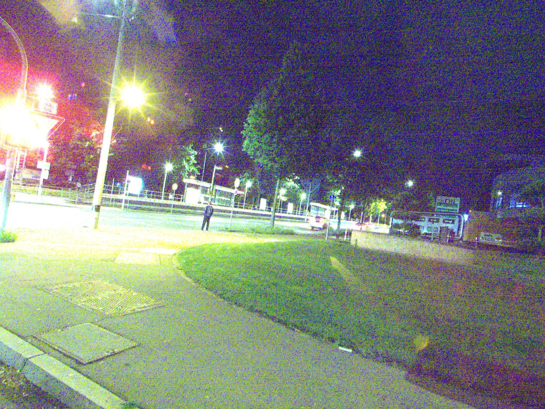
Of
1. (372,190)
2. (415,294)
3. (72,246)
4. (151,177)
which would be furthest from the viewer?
(151,177)

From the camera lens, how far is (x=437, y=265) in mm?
6707

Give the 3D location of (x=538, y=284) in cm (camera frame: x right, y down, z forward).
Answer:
(503, 145, 642)

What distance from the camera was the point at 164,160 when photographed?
2260 inches

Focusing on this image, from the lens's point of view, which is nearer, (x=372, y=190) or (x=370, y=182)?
(x=370, y=182)

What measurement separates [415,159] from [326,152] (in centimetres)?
4358

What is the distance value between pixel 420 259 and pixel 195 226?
18.5m

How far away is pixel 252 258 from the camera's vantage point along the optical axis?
25.1 feet

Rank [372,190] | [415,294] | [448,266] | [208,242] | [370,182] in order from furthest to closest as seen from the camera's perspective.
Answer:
[372,190], [370,182], [208,242], [448,266], [415,294]

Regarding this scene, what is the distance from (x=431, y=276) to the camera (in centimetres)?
612

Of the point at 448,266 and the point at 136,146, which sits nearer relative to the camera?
the point at 448,266

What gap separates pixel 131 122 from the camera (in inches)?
2741

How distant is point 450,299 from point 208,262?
482cm

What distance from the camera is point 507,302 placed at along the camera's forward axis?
17.2 feet

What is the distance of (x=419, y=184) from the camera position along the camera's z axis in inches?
2341

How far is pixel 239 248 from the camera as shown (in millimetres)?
9491

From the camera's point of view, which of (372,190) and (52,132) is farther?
(372,190)

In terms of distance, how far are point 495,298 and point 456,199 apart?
199ft

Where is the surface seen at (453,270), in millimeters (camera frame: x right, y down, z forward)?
(3450, 1220, 6469)

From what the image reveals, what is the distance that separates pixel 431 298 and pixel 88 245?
836 cm

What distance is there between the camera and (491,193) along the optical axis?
186 feet

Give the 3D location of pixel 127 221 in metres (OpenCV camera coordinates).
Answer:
(-8.68, 0.98, 19.97)

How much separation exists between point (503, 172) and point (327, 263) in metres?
62.0
